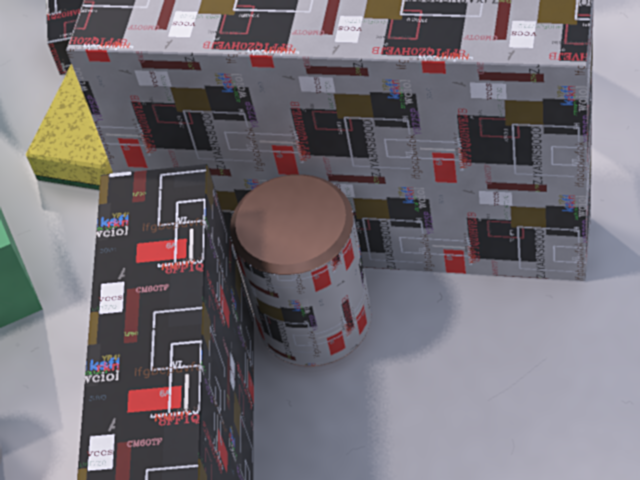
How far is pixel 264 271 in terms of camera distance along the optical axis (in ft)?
2.95

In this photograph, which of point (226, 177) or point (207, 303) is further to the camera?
point (226, 177)

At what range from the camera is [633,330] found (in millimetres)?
966

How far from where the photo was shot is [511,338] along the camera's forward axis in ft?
3.19

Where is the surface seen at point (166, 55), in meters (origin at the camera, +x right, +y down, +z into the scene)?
(-0.087, -0.105, 0.880)

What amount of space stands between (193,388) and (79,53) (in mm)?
221

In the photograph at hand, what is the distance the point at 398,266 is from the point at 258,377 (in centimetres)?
11.9

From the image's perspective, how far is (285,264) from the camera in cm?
89.5

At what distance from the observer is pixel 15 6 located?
1.22 m

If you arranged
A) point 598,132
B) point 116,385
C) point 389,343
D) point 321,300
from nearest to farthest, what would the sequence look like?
point 116,385
point 321,300
point 389,343
point 598,132

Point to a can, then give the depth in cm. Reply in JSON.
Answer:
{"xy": [302, 269], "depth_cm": 89.5}

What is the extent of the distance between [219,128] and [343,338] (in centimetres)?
15.3

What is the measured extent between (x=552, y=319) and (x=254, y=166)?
0.21 m

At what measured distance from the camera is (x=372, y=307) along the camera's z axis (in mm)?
1002

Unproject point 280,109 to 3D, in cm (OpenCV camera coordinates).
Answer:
(-2.3, -7.6, 90.2)

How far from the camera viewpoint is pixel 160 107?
0.92 metres

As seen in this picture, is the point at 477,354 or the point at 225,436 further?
the point at 477,354

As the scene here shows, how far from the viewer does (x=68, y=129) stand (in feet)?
3.58
